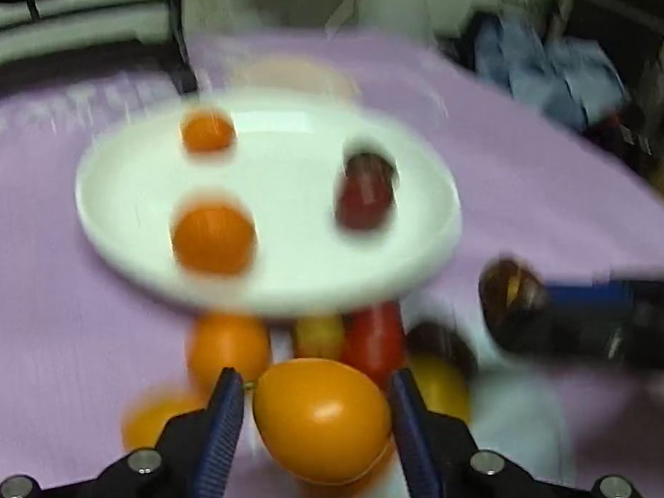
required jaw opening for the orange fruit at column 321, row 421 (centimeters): 3
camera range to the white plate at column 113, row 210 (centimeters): 26
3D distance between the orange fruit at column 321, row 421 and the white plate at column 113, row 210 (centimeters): 22
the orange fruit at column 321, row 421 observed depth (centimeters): 10
